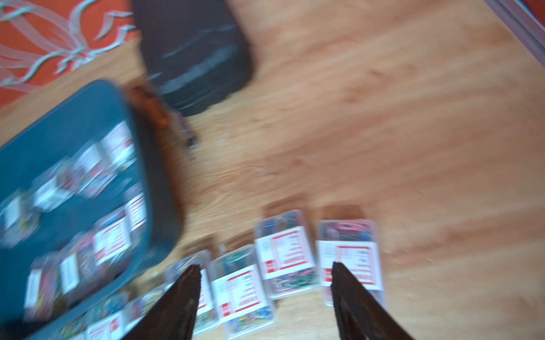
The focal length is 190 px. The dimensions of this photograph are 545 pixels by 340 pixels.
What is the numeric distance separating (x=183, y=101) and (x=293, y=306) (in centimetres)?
25.8

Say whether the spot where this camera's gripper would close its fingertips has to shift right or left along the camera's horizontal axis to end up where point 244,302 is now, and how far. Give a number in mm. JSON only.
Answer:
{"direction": "left", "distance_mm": 22}

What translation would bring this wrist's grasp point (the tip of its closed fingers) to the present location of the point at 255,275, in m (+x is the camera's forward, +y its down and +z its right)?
(0.092, 0.050, -0.012)

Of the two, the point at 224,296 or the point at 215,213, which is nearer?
the point at 224,296

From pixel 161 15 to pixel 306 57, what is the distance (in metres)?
0.210

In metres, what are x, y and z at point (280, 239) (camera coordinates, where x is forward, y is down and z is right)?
(0.190, 0.069, 0.013)

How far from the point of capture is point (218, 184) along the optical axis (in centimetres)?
25.2

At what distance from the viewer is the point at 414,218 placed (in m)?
0.189

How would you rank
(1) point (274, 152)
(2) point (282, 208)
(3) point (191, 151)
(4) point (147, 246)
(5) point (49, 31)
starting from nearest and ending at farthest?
(4) point (147, 246) → (2) point (282, 208) → (1) point (274, 152) → (3) point (191, 151) → (5) point (49, 31)

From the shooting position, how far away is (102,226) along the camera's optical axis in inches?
9.72

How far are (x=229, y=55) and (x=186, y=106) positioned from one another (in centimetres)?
8.7

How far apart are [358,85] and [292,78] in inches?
3.38

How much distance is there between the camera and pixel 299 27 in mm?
287

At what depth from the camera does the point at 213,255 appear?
0.229m

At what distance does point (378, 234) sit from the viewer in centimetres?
19.3

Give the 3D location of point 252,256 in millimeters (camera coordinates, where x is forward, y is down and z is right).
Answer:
(196, 87, -15)

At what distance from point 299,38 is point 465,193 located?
26.7cm

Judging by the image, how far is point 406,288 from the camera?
0.578ft

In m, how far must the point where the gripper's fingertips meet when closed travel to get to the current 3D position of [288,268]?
0.097

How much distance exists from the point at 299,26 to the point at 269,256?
300mm

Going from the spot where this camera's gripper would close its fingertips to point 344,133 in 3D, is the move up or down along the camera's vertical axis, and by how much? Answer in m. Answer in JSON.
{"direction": "up", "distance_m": 0.088}

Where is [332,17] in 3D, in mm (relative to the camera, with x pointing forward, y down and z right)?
(277, -201, 95)

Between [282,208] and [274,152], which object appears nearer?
[282,208]

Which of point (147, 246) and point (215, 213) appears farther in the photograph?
point (215, 213)

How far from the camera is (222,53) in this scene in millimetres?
222

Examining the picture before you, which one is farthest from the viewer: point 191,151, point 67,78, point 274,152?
point 67,78

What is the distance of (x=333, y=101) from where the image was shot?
243 millimetres
